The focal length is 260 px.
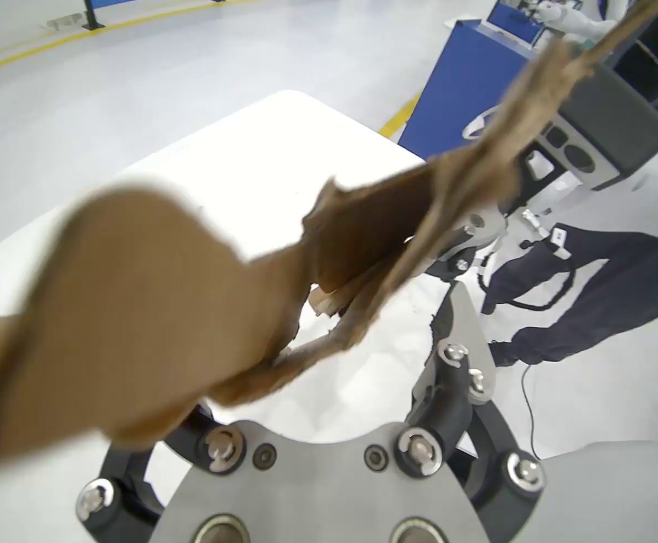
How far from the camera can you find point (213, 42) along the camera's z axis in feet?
6.67

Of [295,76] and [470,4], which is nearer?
[295,76]

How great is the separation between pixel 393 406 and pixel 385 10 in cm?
516.2

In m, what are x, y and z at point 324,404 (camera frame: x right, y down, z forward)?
(-0.005, 0.153, 0.299)

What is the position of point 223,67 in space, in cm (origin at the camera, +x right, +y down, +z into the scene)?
(-78.1, -150.9, 185.7)

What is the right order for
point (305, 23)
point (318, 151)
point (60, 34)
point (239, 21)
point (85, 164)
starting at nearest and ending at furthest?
point (318, 151) → point (85, 164) → point (60, 34) → point (239, 21) → point (305, 23)

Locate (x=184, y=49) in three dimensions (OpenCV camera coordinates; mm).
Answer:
(-1105, -1710, 1879)

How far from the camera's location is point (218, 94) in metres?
1.68

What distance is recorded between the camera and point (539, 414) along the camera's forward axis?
3.584ft

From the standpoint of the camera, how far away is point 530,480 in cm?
6.3

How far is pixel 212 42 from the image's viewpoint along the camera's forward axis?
2.02 meters

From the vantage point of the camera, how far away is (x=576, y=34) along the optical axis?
1.28 m

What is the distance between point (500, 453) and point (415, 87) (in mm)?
3058

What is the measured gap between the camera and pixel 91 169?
1150mm

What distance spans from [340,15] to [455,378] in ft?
14.17

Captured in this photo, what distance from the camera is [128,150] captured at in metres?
1.26

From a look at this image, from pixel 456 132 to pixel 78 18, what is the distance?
2.90 metres

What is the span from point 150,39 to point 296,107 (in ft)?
7.60

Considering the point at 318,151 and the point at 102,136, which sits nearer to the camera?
the point at 318,151

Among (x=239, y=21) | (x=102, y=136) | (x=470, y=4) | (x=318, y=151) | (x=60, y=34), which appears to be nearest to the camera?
(x=318, y=151)

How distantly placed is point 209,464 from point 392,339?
0.33m

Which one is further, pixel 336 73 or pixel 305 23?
pixel 305 23

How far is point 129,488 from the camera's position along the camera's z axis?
0.06 metres
